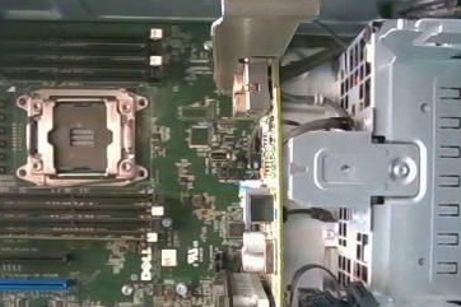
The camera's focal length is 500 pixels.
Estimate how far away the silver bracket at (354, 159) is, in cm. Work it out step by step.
Real size: about 4.9 cm
Edges: (354, 131), (354, 208)
Size in pixels = 208 - 131 = 77 px
Distance = focal length * real size / size in pixels = 500 * 4.9 / 77 = 31.8 cm
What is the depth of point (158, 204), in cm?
39.5
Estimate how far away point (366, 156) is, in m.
0.323
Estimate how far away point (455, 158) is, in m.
0.324
